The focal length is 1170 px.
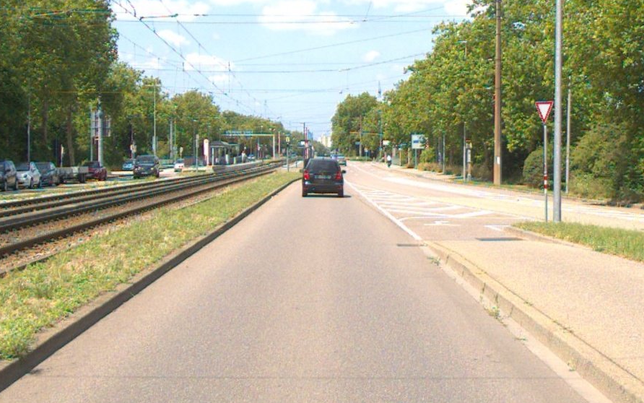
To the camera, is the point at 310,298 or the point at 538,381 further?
the point at 310,298

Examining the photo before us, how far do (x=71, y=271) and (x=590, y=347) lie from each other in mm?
7499

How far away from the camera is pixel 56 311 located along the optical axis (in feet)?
33.5

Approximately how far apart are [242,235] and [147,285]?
975 centimetres

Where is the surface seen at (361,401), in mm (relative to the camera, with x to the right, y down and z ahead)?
(249, 1193, 7355)

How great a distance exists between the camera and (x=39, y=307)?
34.1 feet

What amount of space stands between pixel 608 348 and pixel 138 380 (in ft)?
11.3

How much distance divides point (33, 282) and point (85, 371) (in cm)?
493

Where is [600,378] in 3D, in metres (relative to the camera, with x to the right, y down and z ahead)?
(1.94, 1.17, 8.11)

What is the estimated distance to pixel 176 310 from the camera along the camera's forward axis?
38.5 ft

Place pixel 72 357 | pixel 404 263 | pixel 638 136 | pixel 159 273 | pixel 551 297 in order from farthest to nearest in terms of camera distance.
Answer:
pixel 638 136 > pixel 404 263 > pixel 159 273 > pixel 551 297 > pixel 72 357

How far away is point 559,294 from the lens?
39.2 feet

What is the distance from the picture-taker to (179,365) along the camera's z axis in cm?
862

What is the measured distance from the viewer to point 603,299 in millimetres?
11343

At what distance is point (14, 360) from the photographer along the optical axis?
804 cm

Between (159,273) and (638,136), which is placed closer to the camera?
(159,273)

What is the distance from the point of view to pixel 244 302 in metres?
12.4

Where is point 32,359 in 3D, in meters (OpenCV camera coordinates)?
(-2.09, 1.08, 8.54)

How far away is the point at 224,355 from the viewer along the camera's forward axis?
30.0ft

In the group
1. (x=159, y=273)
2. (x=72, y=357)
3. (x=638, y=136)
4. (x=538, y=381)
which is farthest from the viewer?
(x=638, y=136)

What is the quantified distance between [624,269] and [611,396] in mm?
6623

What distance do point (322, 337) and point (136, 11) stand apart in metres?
26.6

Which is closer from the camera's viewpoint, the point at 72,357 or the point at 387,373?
the point at 387,373
